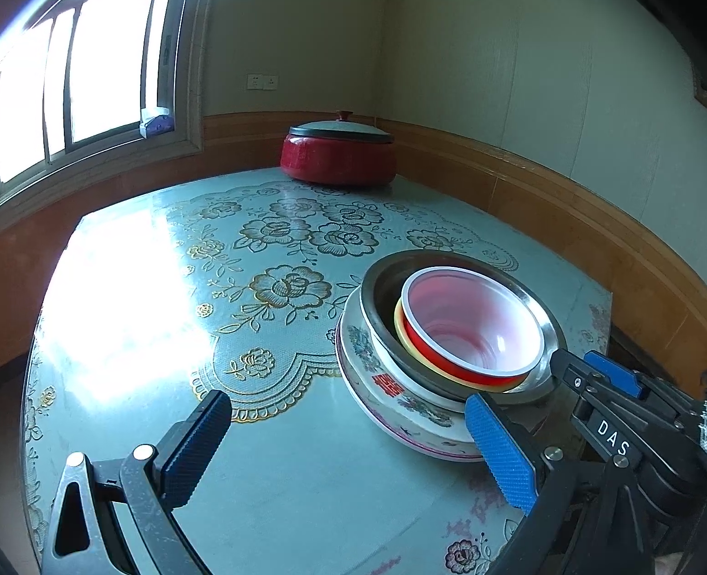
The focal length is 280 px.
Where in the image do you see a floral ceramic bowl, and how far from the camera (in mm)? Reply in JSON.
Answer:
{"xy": [396, 397], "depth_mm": 154}

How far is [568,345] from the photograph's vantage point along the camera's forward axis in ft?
0.941

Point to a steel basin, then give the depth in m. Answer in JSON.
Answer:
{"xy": [382, 288], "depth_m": 0.214}

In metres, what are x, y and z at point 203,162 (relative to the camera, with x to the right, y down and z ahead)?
(-0.724, -0.628, 1.134)

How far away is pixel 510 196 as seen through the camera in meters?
1.201

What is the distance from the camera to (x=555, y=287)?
0.416 m

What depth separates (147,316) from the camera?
0.244 m

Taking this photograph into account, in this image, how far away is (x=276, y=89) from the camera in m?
1.153

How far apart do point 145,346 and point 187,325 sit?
51 mm

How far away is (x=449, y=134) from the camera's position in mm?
1334

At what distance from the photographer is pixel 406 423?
0.145 metres

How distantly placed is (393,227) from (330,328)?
287mm

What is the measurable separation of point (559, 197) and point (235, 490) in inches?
57.50

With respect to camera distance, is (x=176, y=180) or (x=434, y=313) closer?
(x=434, y=313)

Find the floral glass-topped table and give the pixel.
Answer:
[282, 283]

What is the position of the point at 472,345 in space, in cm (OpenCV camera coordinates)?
(10.2, 4.8, 22.1)

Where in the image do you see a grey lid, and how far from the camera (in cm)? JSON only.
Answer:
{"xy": [340, 130], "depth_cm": 59.1}

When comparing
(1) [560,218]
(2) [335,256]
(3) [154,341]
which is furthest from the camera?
(1) [560,218]

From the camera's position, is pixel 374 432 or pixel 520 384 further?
pixel 374 432

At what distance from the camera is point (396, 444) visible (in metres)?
0.177

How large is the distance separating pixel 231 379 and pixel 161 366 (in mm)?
72
